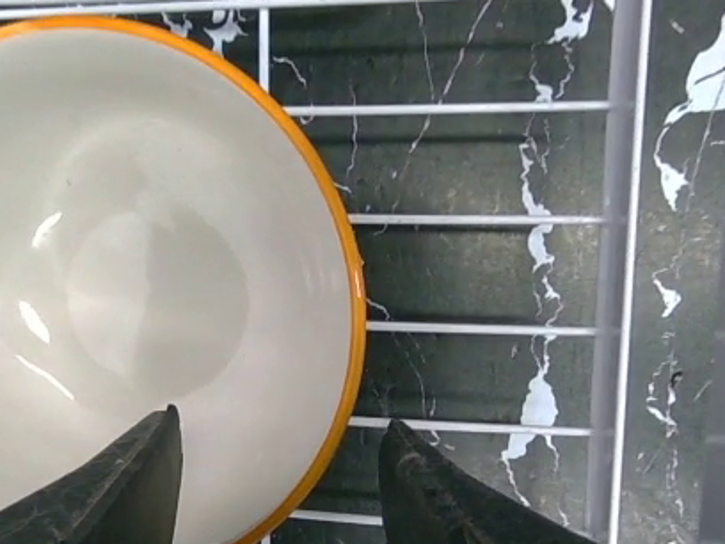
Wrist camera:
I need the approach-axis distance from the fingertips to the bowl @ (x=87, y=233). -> 5.4 cm
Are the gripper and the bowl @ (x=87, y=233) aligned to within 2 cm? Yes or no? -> No
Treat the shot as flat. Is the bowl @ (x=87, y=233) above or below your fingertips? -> Above
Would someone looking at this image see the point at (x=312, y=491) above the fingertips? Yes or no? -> No
